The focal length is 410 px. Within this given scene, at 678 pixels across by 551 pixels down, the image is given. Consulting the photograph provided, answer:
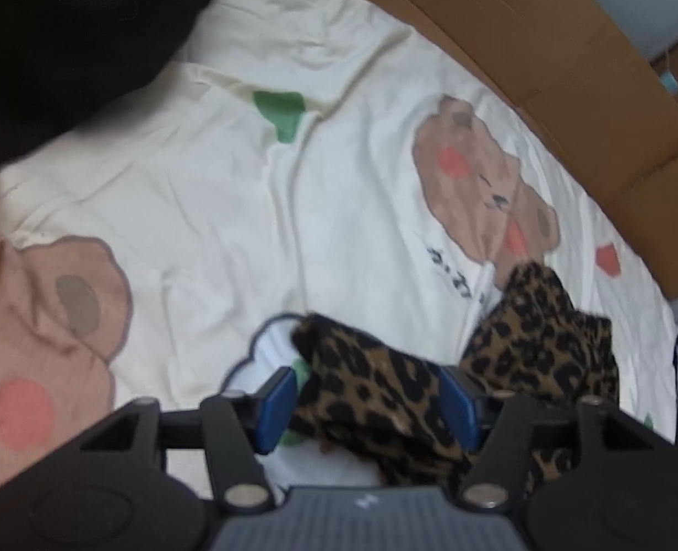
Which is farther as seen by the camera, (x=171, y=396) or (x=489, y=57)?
(x=489, y=57)

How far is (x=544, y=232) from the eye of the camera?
0.41 metres

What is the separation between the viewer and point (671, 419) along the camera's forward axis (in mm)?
411

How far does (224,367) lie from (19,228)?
141 millimetres

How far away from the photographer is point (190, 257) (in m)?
0.22

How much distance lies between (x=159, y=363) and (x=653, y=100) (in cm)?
66.5

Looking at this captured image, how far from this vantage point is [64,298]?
6.90 inches

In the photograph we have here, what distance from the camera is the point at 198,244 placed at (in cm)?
22.3

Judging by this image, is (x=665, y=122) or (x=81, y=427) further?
(x=665, y=122)

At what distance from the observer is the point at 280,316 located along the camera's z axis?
22.8cm

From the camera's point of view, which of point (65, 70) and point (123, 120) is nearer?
point (65, 70)

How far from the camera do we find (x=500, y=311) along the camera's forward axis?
287mm

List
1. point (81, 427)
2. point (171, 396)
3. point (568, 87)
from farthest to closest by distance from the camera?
point (568, 87), point (171, 396), point (81, 427)

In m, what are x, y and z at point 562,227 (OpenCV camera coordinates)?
(0.267, -0.058, 0.436)

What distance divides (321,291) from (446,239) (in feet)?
0.42

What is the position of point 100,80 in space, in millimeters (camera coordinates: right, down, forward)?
(-146, -117, 195)

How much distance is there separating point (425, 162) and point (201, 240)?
213mm

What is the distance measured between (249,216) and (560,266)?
0.34 m

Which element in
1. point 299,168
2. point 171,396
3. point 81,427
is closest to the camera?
point 81,427

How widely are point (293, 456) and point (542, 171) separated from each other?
447mm

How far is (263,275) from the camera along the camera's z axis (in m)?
0.23

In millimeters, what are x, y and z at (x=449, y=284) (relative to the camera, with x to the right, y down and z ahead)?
(84, 7, 302)

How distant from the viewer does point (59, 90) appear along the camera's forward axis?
0.591 feet
